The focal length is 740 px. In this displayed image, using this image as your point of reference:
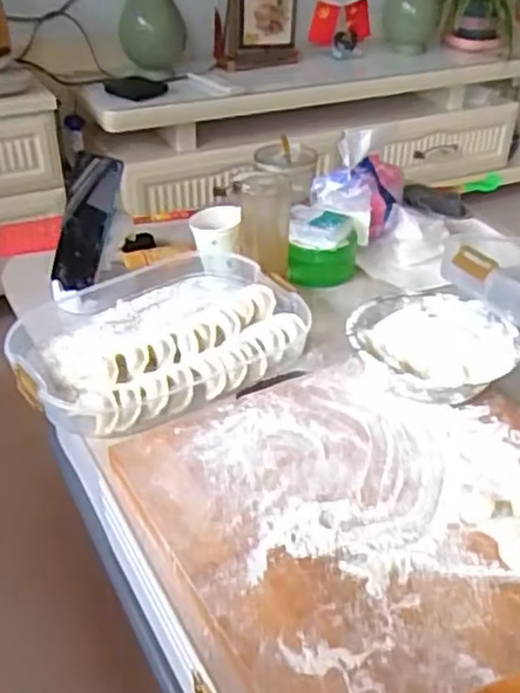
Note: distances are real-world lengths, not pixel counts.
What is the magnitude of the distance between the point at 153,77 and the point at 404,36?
2.467 ft

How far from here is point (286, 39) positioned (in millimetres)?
1945

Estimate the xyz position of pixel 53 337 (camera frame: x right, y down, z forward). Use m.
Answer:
(-0.233, -0.010, 0.833)

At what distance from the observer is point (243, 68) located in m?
1.909

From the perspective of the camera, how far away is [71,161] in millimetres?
1802

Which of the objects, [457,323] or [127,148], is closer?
[457,323]

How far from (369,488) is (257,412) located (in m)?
0.137

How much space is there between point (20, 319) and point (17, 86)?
0.914 meters

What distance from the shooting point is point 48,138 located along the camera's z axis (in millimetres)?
1625

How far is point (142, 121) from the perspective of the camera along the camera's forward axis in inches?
66.08

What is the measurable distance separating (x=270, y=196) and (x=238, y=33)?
1.122 meters

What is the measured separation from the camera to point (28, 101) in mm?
1563

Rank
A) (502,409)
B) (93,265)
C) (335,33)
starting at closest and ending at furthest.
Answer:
(502,409)
(93,265)
(335,33)

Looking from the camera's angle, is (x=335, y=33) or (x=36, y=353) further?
(x=335, y=33)

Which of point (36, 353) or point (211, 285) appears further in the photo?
point (211, 285)

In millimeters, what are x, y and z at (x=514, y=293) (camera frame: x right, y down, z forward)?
(258, -53, 742)

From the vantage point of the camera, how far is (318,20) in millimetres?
1972

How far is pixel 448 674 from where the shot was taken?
0.469m

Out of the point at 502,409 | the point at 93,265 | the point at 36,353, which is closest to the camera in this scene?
the point at 502,409

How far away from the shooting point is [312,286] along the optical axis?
0.972 m

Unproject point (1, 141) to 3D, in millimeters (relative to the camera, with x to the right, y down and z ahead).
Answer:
(-536, -426, 1546)

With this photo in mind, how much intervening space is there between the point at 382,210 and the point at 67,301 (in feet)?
1.468

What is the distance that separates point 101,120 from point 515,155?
4.286 feet
